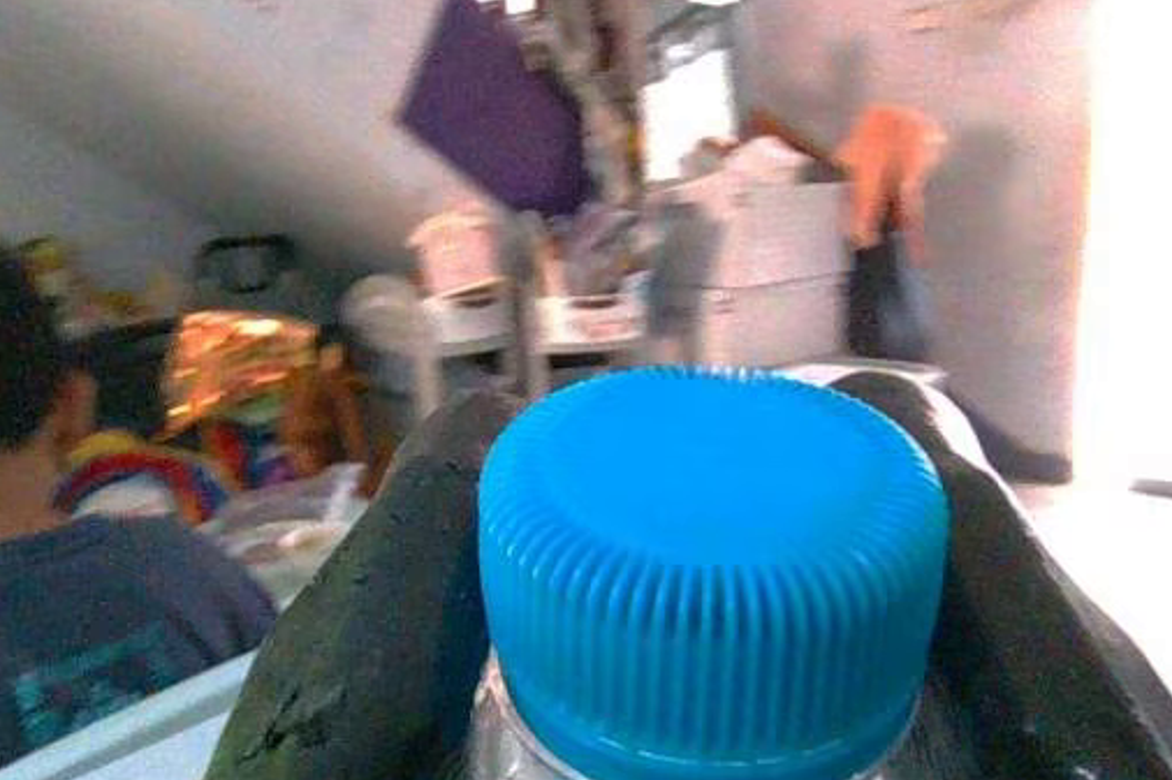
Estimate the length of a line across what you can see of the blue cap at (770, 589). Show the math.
True size ≈ 2.9 cm
Edge pixels: (485, 589), (939, 589)
Apparent size = 939 − 485 = 454 px
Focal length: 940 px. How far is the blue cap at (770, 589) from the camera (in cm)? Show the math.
Depth = focal length × true size ÷ apparent size = 940 × 2.9 ÷ 454 = 6.0 cm
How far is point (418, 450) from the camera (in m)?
0.073
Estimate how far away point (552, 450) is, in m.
0.063
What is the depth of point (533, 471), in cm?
6.2
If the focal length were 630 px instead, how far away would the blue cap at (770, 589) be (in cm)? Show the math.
Depth = focal length × true size ÷ apparent size = 630 × 2.9 ÷ 454 = 4.0 cm
